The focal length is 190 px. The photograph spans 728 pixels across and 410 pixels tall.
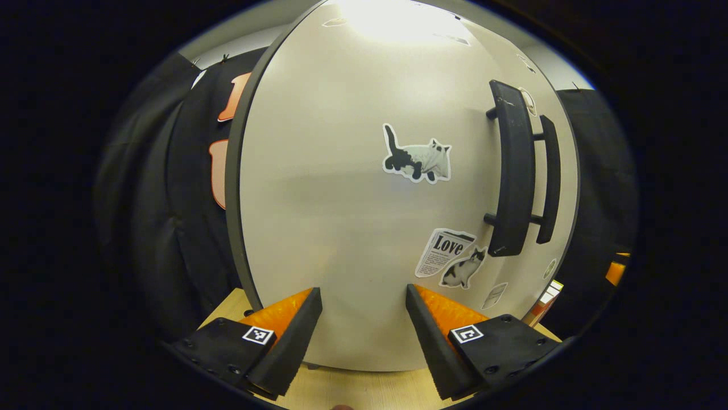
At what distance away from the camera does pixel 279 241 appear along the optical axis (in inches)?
5.75

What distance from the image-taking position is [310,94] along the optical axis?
0.404 feet

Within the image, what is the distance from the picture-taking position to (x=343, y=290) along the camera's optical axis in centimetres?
15.4

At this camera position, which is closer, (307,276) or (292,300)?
(292,300)

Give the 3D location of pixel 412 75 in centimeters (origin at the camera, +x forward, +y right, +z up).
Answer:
(11.8, 4.4, 13.6)

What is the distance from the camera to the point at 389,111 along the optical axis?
12.6 centimetres

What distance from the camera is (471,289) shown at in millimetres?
155

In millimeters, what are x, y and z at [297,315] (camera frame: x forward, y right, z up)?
(96, -44, -81)

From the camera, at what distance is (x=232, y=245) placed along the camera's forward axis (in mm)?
147

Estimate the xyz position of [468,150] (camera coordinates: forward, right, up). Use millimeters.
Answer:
(130, 90, 57)

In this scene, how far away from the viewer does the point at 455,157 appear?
131 millimetres

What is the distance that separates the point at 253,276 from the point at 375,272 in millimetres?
127

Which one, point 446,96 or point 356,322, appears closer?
point 446,96

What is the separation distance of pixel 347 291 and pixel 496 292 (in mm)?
182

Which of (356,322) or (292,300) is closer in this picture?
(292,300)

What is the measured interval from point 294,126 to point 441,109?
0.411ft

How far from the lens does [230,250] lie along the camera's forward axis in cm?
63.7

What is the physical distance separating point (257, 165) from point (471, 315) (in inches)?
8.12

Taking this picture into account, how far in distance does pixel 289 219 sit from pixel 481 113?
20.6 cm

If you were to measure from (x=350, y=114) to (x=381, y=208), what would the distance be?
0.292ft

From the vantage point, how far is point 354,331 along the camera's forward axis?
0.166m
